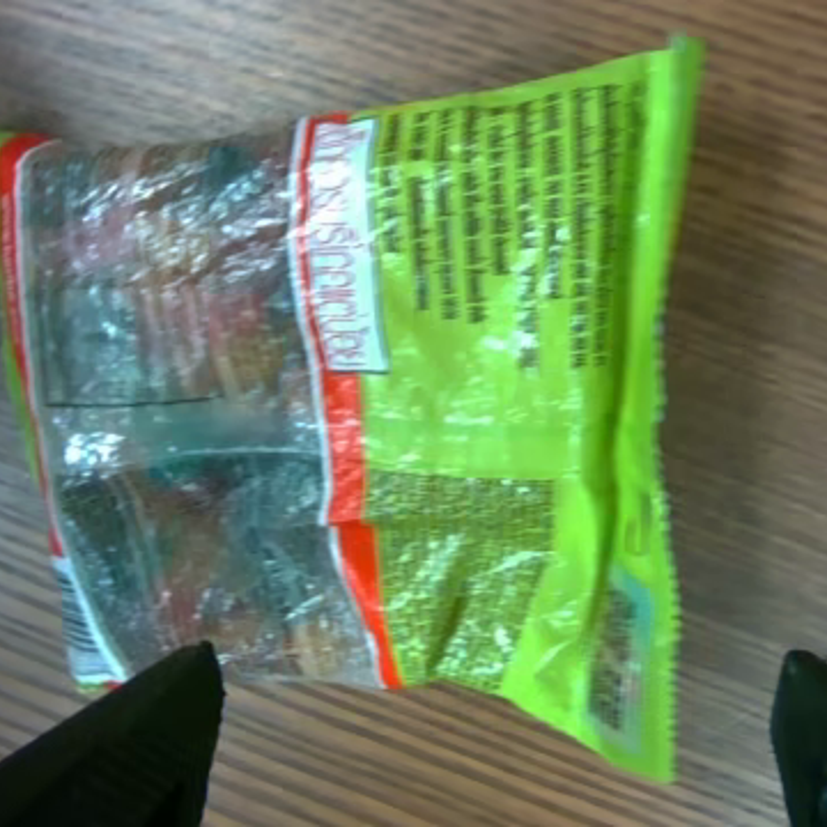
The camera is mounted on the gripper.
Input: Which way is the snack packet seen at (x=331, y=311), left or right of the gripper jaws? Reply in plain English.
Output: It's left for the snack packet.
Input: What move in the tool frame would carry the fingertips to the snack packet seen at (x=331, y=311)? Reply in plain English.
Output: It's 3.1 cm to the left, 3.1 cm up and 6.1 cm forward in the gripper's frame.
